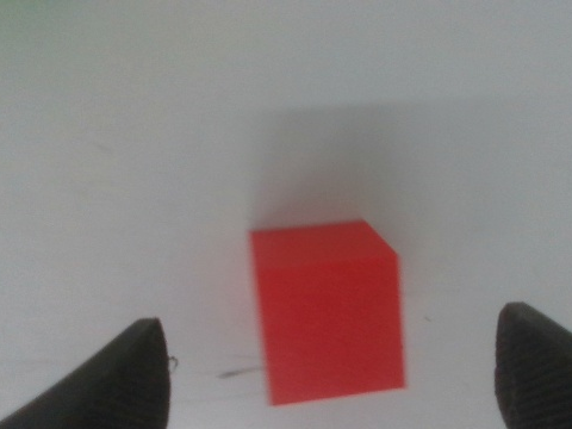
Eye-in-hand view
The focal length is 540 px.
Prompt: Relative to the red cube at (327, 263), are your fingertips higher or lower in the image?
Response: lower

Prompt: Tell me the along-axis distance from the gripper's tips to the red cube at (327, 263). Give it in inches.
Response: approximately 2.0 in

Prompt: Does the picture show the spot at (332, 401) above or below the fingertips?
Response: below

